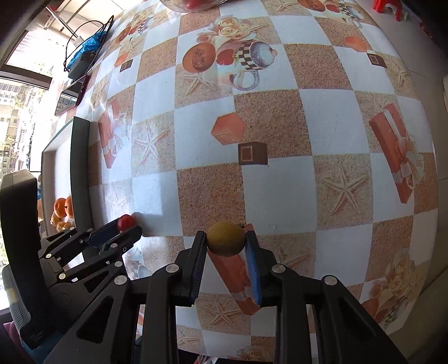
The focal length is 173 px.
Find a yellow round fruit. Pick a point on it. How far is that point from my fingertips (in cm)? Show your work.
Where the fingertips would meet: pixel (227, 239), depth ≈ 12.9 cm
Yellow round fruit: pixel (226, 239), depth ≈ 10.5 cm
Ahead = object depth − fingertip depth = 10.5 − 12.9 = -2.4 cm
Right of the fingertips ≈ -0.1 cm
Down from the fingertips ≈ -0.6 cm
Distance = √(ahead² + right² + down²) = √((-2.4)² + (-0.1)² + (-0.6)²) = 2.5 cm
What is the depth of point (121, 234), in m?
0.158
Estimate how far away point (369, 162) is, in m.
0.136
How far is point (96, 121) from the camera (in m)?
0.228
